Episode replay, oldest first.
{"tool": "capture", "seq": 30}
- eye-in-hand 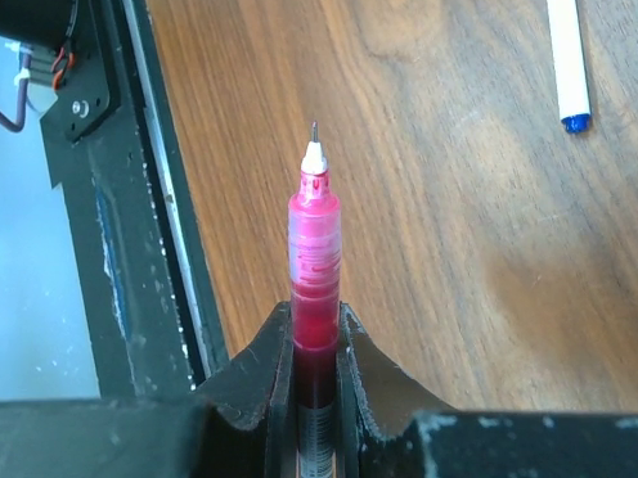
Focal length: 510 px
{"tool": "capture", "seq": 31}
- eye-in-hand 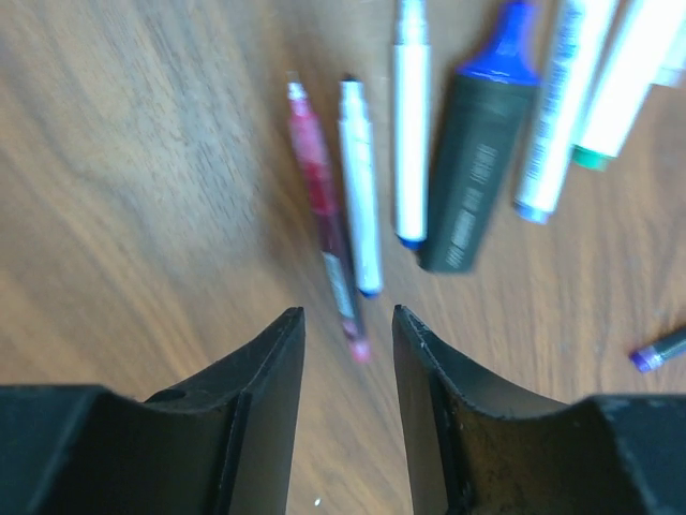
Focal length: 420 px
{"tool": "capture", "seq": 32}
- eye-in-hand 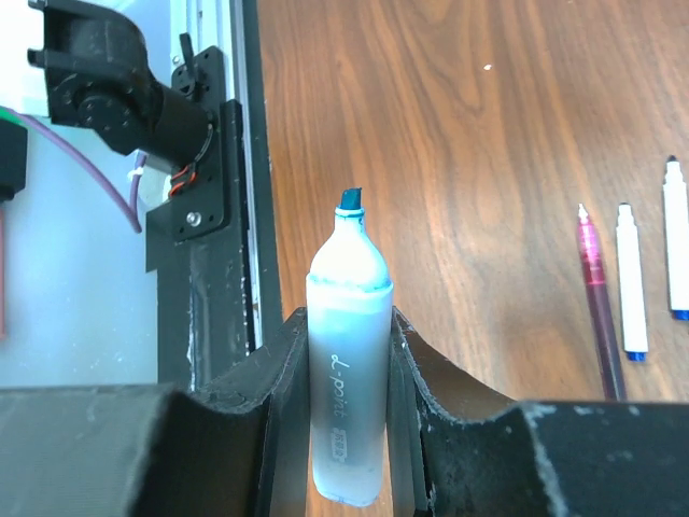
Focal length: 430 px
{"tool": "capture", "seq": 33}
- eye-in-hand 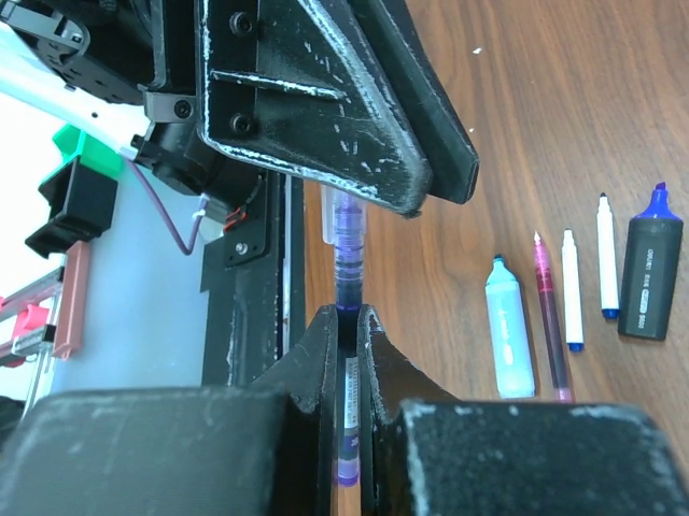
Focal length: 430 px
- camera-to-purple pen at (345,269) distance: 5 inches
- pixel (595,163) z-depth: 12 inches
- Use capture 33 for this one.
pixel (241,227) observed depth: 20 inches
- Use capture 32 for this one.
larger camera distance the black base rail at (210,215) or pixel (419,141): the black base rail at (210,215)
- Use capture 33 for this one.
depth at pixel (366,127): 4 inches
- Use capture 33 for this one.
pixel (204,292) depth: 20 inches
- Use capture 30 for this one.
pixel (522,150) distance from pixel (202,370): 9 inches
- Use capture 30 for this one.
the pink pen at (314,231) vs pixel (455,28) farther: pixel (455,28)
